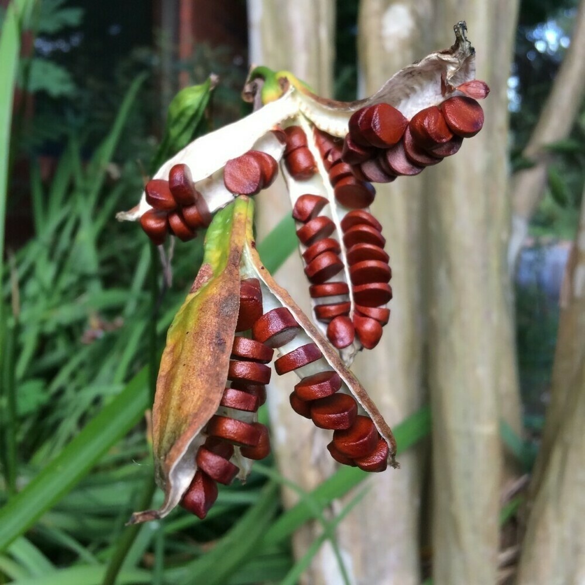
Can you tell how far the cluster of red seed at 407,139 is from the camera, in meters? A rough figure will do. Number only.

0.13

How far into the scene is the glossy red seed at 233,431, counting from the camera, in meters? A rough figure will do. Number only.

0.11

